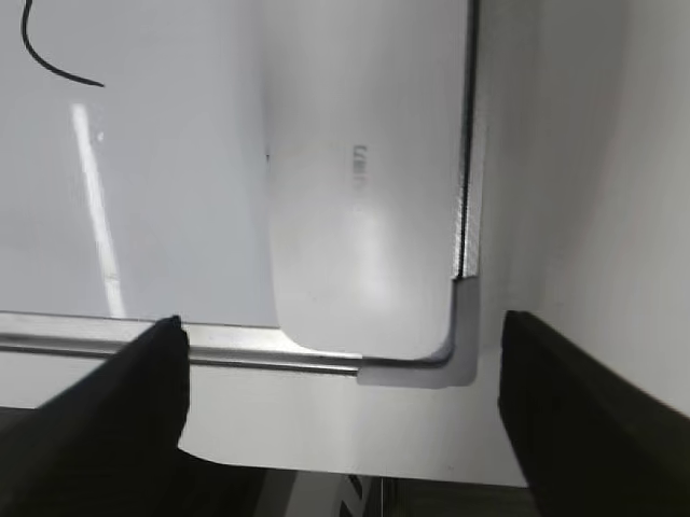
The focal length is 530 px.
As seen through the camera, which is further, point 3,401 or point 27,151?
point 3,401

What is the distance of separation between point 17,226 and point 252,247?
0.10 metres

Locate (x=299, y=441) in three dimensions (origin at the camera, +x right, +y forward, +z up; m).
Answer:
(-0.023, 0.252, -0.096)

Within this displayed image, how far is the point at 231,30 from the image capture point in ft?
0.63

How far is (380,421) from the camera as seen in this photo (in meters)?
0.24

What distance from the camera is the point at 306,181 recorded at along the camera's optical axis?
0.566ft

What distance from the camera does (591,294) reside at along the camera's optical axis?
21.1 cm

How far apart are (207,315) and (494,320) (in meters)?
0.12

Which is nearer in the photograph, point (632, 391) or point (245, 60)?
point (632, 391)

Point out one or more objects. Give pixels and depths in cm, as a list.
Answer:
- smooth rounded white eraser (361, 183): 16.9 cm
- blackboard (140, 195): 21.5 cm

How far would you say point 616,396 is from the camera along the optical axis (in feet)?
0.27

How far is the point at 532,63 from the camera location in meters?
0.19

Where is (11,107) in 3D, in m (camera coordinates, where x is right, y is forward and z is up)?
(-0.133, 0.211, 0.052)

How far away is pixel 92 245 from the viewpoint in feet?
0.74

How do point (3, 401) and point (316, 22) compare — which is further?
point (3, 401)

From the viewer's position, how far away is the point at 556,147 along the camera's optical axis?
19.6 cm

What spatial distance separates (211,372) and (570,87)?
0.19 meters

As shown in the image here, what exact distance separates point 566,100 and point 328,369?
5.50 inches
